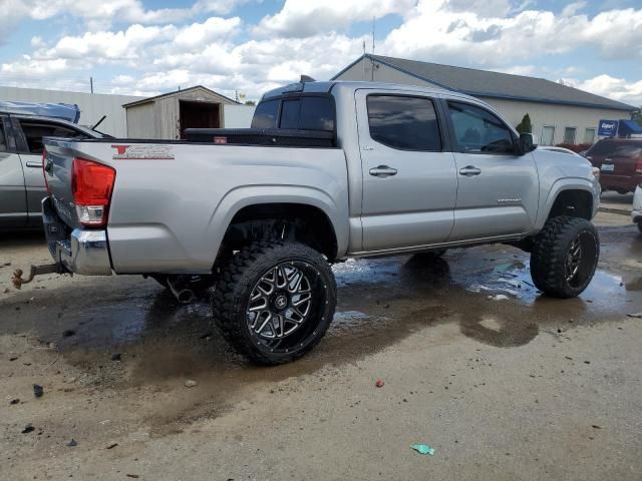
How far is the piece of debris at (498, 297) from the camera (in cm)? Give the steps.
Edge pixels: (489, 298), (507, 296)
True size ≈ 19.1 cm
Apparent size = √((507 - 489)² + (298 - 296)²) = 18 px
Focal length ≈ 520 px
Depth = focal length · true size / apparent size = 520 · 19.1 / 18 = 551.8 cm
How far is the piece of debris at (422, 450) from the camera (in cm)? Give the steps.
Edge pixels: (410, 447), (434, 451)
True size ≈ 12.2 cm
Apparent size = √((434 - 410)² + (451 - 447)²) = 24 px
Depth = focal length · true size / apparent size = 520 · 12.2 / 24 = 264.3 cm
